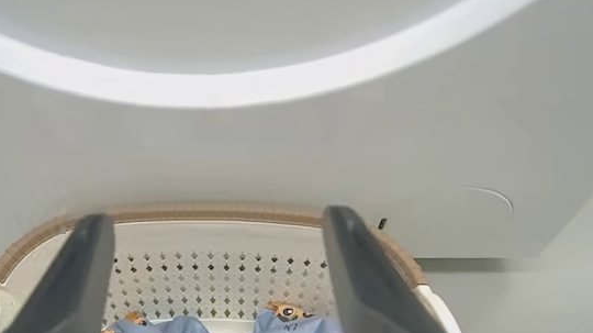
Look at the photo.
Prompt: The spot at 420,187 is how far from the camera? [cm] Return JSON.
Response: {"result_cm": 41.9}

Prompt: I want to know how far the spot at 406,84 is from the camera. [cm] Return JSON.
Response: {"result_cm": 33.0}

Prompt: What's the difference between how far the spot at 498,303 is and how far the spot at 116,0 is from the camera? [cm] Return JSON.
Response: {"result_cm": 26.3}

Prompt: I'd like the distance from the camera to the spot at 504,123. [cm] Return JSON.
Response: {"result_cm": 36.8}

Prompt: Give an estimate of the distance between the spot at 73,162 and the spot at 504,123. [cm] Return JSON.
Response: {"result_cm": 28.5}

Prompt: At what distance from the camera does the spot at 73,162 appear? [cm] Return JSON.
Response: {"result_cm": 35.2}

